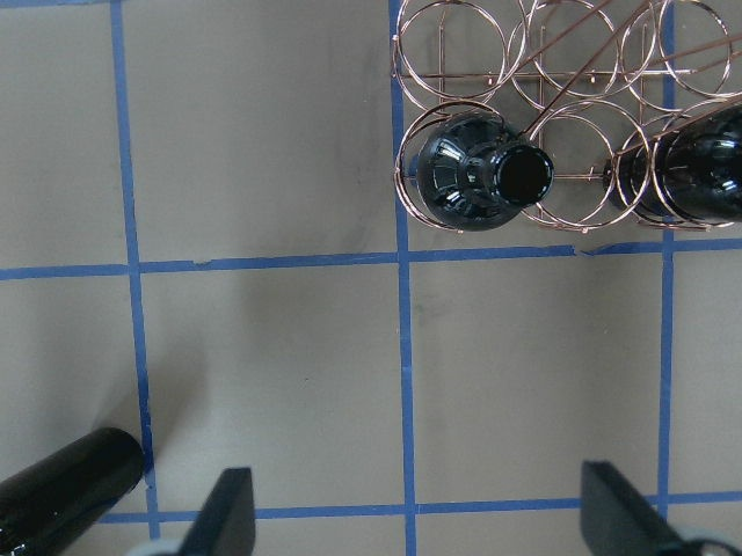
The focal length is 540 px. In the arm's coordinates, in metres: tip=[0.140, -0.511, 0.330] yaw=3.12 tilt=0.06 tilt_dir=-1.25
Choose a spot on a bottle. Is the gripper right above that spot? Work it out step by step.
Bottle: at (499, 174)
Spot straight below the gripper: (395, 327)
Gap right in the picture: about 0.041 m
Gap up in the picture: about 0.099 m
Picture right, in the arm's axes = (cos(yaw), sin(yaw)) = (cos(3.12), sin(3.12)) = (-1.000, 0.022)
Picture up, in the arm's axes = (-sin(yaw), cos(yaw)) = (-0.022, -1.000)
Move = gap right * picture right + gap up * picture up = 0.041 * (-1.000, 0.022) + 0.099 * (-0.022, -1.000) = (-0.043, -0.098) m
Goal = tip + move = (0.140, -0.511) + (-0.043, -0.098) = (0.097, -0.609) m
Length of the move = sqrt((-0.043)^2 + (-0.098)^2) = 0.107 m
Lined up (within 0.02 m)? 0.107 >= 0.02, so no
